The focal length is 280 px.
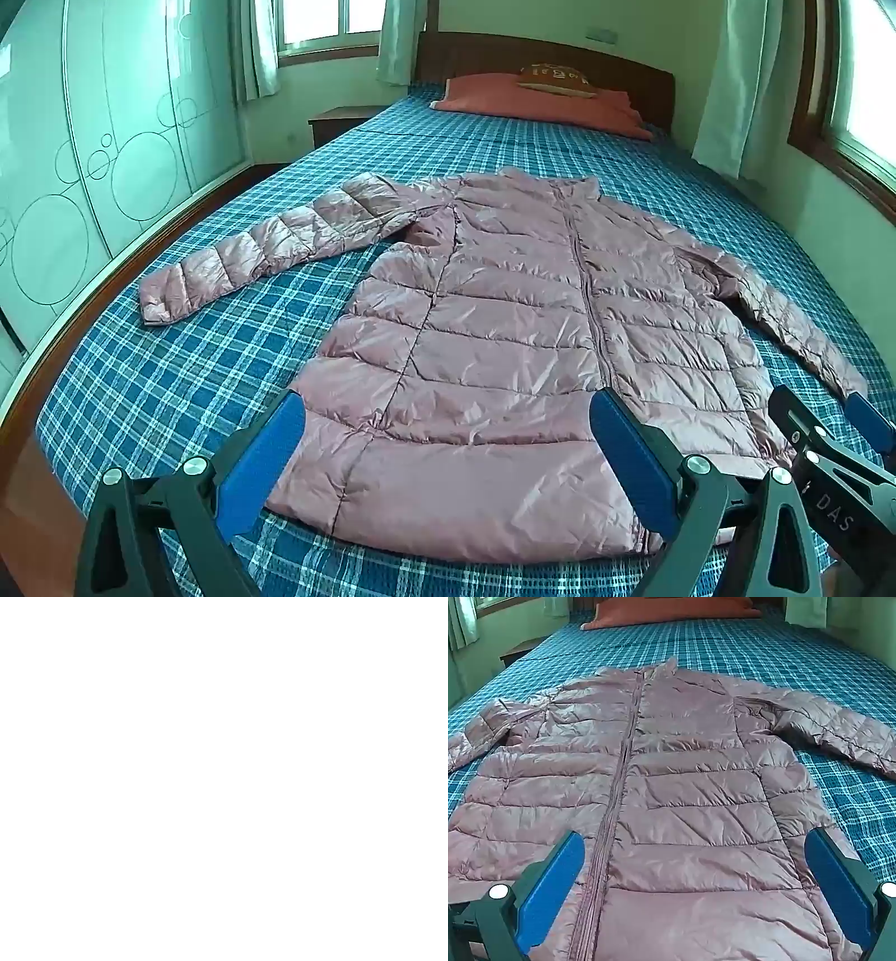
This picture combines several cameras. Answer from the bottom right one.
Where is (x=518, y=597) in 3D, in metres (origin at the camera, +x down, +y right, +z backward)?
(-1.369, -1.247, -1.539)

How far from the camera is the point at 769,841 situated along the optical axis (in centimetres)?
27.0

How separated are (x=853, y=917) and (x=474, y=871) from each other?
354 millimetres

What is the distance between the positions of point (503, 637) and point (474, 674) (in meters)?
0.489

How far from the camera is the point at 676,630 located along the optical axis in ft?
3.490

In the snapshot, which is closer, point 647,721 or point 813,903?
point 813,903

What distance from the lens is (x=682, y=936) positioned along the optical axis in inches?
7.73

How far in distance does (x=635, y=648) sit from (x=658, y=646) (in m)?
0.088

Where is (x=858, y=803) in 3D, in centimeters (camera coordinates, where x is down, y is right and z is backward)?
(3.7, 24.8, -30.3)

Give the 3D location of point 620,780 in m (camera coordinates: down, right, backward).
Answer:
(0.002, -0.067, -0.356)

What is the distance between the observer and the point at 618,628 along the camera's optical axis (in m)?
1.237

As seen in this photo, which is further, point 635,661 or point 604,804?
point 635,661

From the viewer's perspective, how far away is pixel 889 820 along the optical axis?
0.898 ft

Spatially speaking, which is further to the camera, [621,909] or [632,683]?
[632,683]

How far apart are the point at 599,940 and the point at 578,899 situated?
45mm

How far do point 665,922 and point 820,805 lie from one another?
217 mm

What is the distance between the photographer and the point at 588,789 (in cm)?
34.3

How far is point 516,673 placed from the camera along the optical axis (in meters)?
0.827

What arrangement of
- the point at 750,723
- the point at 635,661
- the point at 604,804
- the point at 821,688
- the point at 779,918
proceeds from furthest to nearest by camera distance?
the point at 635,661 → the point at 821,688 → the point at 750,723 → the point at 604,804 → the point at 779,918

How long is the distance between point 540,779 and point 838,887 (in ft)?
1.234

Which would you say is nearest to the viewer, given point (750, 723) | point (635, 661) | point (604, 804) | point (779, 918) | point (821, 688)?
point (779, 918)

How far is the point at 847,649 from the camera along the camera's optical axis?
79.0 cm

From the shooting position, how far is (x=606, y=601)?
1.482 m
